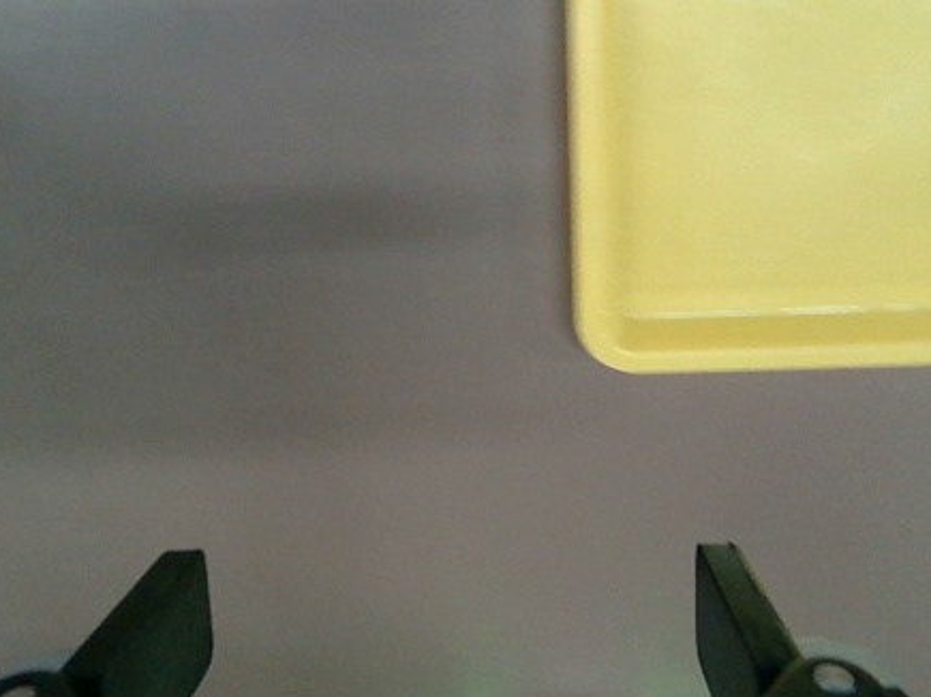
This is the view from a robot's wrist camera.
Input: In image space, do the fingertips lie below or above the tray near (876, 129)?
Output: below
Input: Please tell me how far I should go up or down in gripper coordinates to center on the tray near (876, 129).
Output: up: 9.8 cm
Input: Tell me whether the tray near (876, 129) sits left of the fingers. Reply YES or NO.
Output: NO
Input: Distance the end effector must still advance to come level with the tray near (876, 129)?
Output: approx. 32.1 cm
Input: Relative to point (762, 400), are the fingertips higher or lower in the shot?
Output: lower
